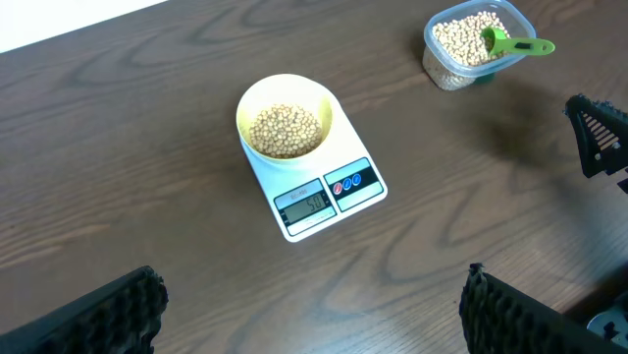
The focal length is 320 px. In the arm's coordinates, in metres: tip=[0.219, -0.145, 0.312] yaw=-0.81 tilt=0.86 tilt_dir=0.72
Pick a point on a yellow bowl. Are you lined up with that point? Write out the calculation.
Yellow bowl: pixel (285, 88)
Spot straight below the gripper: (301, 306)
Offset right in the image ≈ -0.030 m
Offset up in the image ≈ 0.263 m
Image right, in the arm's axes = (cos(yaw), sin(yaw)) = (cos(-0.81), sin(-0.81)) = (0.689, -0.724)
Image up, in the arm's axes = (-sin(yaw), cos(yaw)) = (0.724, 0.689)
Move = offset right · image right + offset up · image up = -0.030 · (0.689, -0.724) + 0.263 · (0.724, 0.689) = (0.170, 0.203) m
Goal = tip + move = (0.219, -0.145) + (0.170, 0.203) = (0.389, 0.058) m
Length of the move = √(0.170² + 0.203²) = 0.265 m
Lined up (within 0.02 m)? 0.265 ≥ 0.02, so no
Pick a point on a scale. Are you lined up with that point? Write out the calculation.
Scale: pixel (324, 185)
Spot straight below the gripper: (301, 306)
Offset right in the image ≈ 0.026 m
Offset up in the image ≈ 0.149 m
Image right, in the arm's axes = (cos(yaw), sin(yaw)) = (cos(-0.81), sin(-0.81)) = (0.689, -0.724)
Image up, in the arm's axes = (-sin(yaw), cos(yaw)) = (0.724, 0.689)
Move = offset right · image right + offset up · image up = 0.026 · (0.689, -0.724) + 0.149 · (0.724, 0.689) = (0.126, 0.084) m
Goal = tip + move = (0.219, -0.145) + (0.126, 0.084) = (0.345, -0.061) m
Length of the move = √(0.126² + 0.084²) = 0.151 m
Lined up (within 0.02 m)? 0.151 ≥ 0.02, so no
